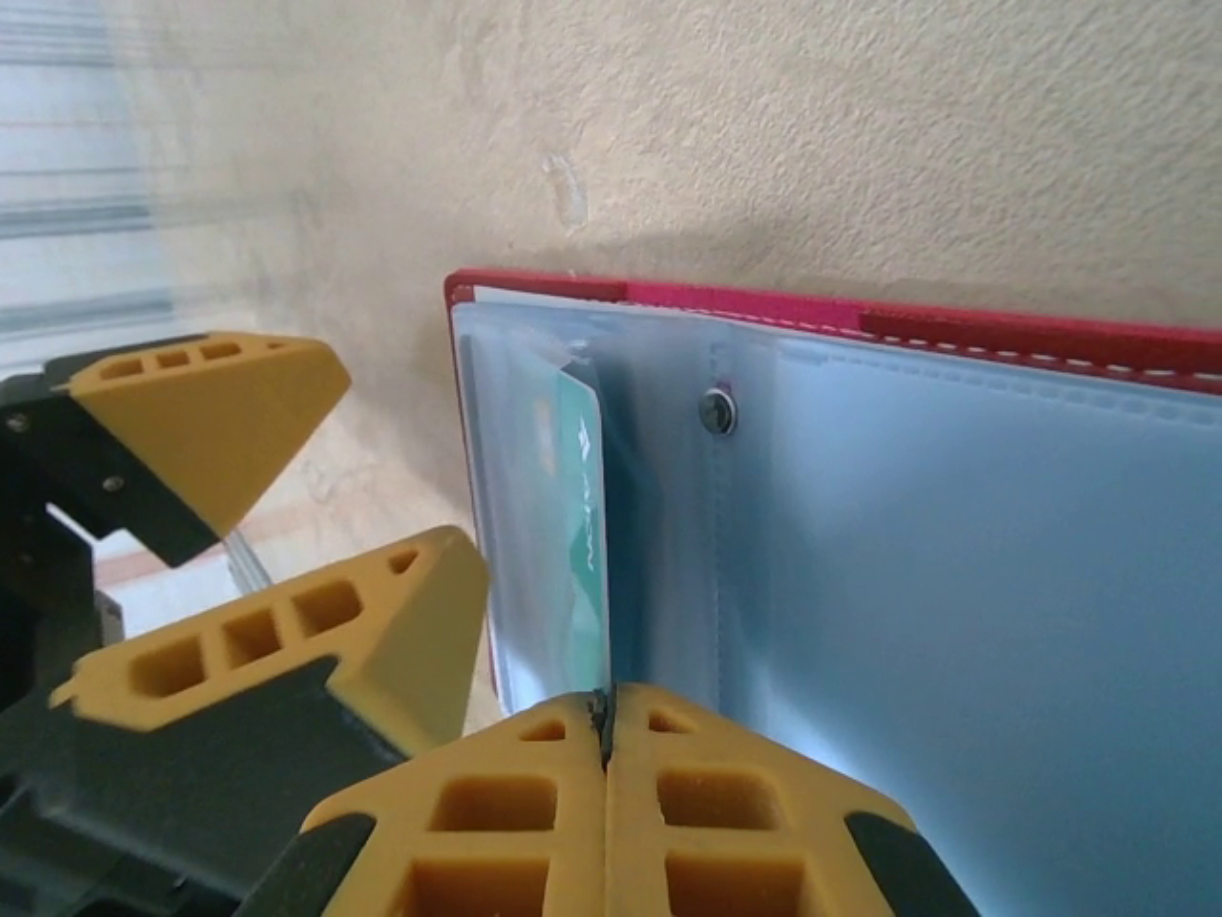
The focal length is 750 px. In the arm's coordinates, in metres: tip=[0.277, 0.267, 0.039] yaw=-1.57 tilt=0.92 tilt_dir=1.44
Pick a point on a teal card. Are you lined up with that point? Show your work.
Teal card: at (581, 514)
Going straight down, the gripper lands at: (738, 659)
Error right in the picture ≈ -0.011 m
Error up in the picture ≈ 0.024 m
Picture right, in the arm's axes = (cos(yaw), sin(yaw)) = (cos(-1.57), sin(-1.57)) = (0.001, -1.000)
Picture up, in the arm's axes = (-sin(yaw), cos(yaw)) = (1.000, 0.001)
Move = error right · picture right + error up · picture up = -0.011 · (0.001, -1.000) + 0.024 · (1.000, 0.001) = (0.024, 0.011) m
Target = tip + move = (0.277, 0.267) + (0.024, 0.011) = (0.301, 0.278) m
Length of the move = √(0.024² + 0.011²) = 0.026 m
Lined up (within 0.02 m)? 0.026 ≥ 0.02, so no
